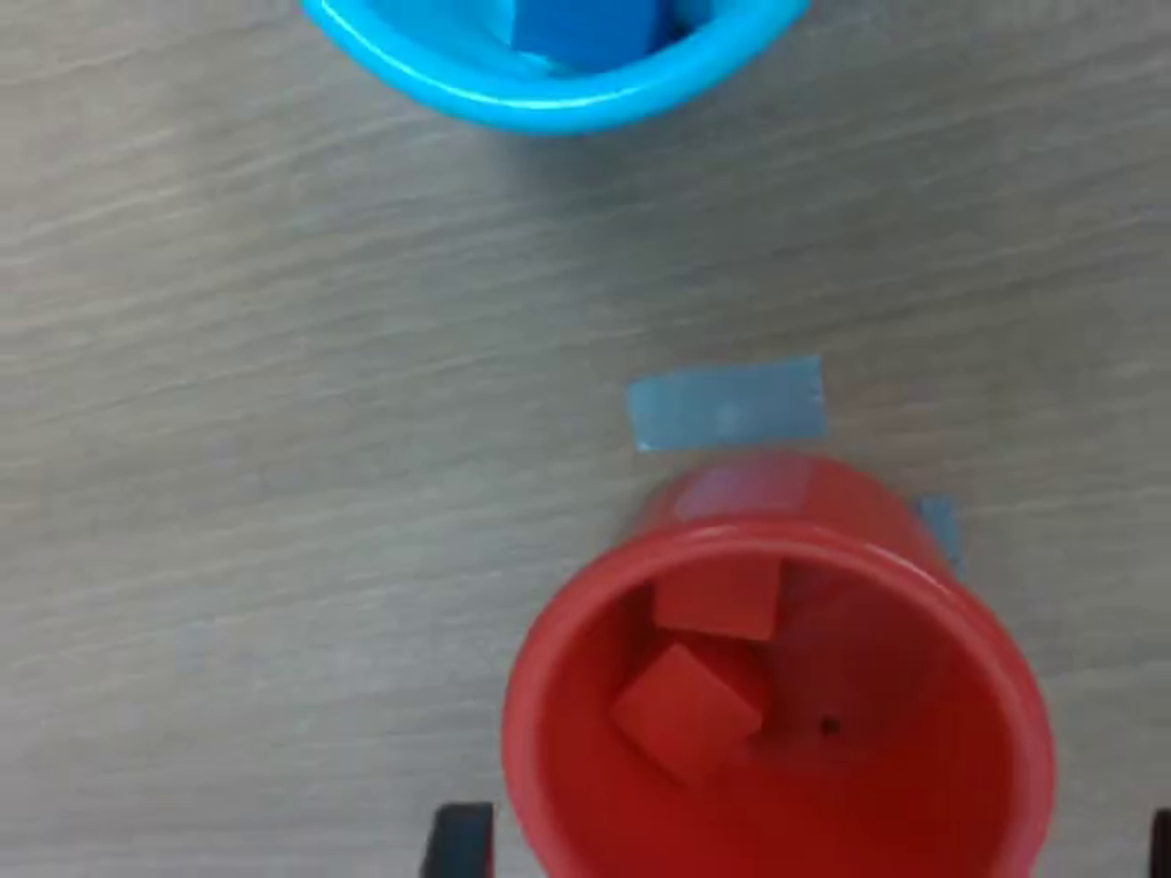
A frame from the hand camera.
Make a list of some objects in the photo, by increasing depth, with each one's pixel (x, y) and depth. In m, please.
1. blue bowl: [456, 57], 0.177 m
2. red cube: [738, 597], 0.249 m
3. red cube: [692, 708], 0.251 m
4. blue tape strip: [778, 401], 0.252 m
5. blue tape strip: [937, 513], 0.253 m
6. red cup: [906, 734], 0.259 m

